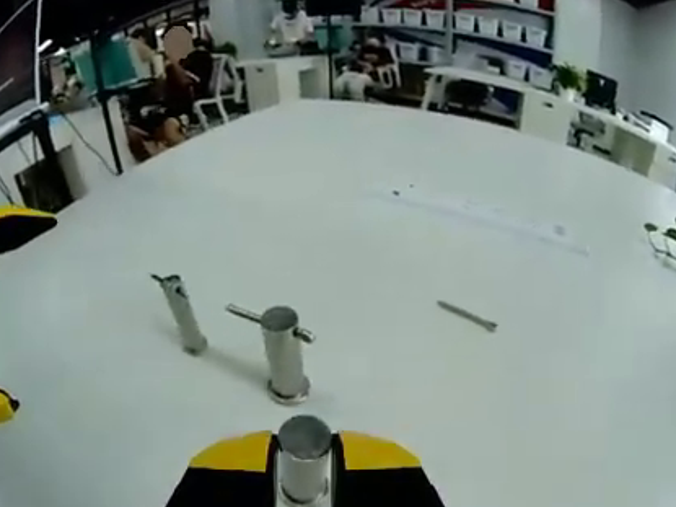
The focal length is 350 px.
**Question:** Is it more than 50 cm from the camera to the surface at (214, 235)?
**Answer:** No

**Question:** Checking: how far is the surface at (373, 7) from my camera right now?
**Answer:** Roughly 444.3 cm.

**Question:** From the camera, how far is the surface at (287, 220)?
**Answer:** It's about 37.6 cm away.

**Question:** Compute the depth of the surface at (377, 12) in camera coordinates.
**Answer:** It's roughly 444.8 cm from the lens.

